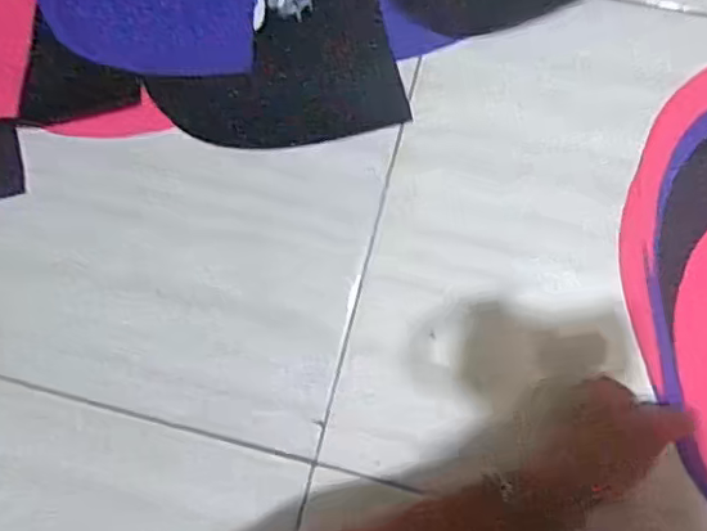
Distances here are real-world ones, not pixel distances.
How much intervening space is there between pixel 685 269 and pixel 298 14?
1.191 ft

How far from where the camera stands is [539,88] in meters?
0.55

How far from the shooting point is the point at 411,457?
53.3 centimetres

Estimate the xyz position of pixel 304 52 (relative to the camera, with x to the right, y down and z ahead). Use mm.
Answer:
(-37, -172, 601)

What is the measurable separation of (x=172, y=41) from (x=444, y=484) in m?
0.40

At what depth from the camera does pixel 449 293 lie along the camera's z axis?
55.3 centimetres

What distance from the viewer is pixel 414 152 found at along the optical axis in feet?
1.86

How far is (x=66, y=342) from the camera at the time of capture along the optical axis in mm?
629

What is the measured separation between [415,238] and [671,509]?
0.27m

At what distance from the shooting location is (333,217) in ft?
1.88

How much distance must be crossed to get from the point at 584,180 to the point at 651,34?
4.88 inches

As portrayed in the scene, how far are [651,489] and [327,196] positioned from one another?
1.067 feet

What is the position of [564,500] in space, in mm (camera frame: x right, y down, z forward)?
(151, 169, 504)

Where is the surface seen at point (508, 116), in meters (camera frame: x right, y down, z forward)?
(0.121, -0.116, 0.553)

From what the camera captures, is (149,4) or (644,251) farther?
(149,4)

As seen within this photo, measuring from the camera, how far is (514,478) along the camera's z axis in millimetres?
511

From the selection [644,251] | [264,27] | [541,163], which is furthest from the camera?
[264,27]

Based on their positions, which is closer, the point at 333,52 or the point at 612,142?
the point at 612,142

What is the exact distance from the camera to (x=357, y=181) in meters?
0.57

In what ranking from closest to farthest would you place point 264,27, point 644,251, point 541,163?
point 644,251 < point 541,163 < point 264,27

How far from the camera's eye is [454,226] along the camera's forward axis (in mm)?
558

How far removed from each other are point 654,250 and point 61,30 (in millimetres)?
498
